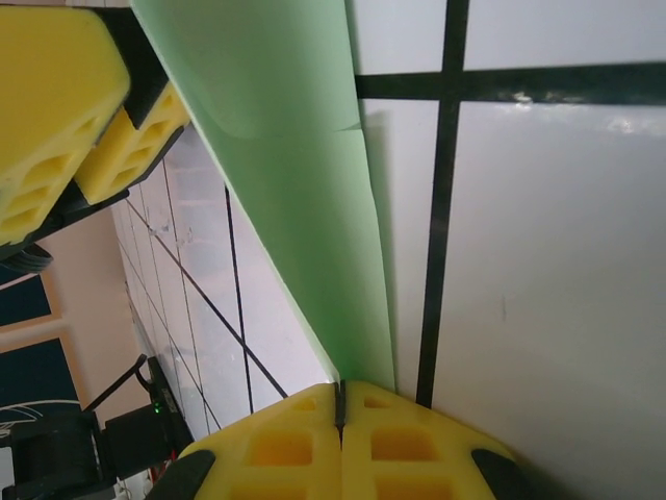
Prompt: Depth reading at pixel (139,176)?
Response: 14.1 cm.

Prompt: From pixel (425,364), how far is pixel (139,176)?
Response: 11.6 cm.

Prompt: How far apart, point to point, are pixel (74,432) and pixel (459,203)?
Response: 46.3 cm.

Prompt: Which is the more faraway one, pixel (431,269) or pixel (95,153)?
Response: Pixel (95,153).

Prompt: nearer the camera? pixel (459,203) or pixel (74,432)
Response: Pixel (459,203).

